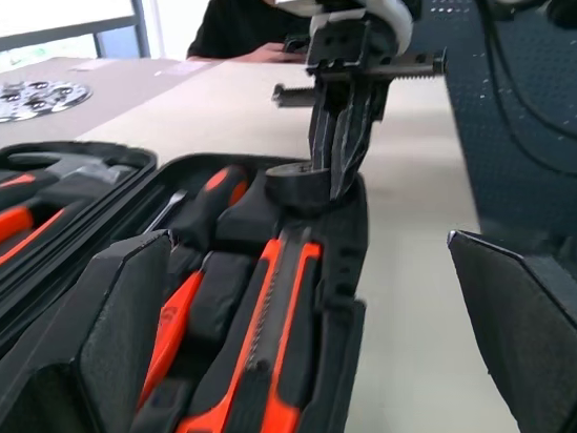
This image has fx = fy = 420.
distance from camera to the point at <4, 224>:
9in
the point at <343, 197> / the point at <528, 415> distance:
7in
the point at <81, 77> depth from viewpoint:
27in
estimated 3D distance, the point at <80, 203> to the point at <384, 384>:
7in
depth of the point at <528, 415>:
3in
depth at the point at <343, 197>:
10in
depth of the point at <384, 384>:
6in
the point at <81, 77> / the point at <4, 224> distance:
21in
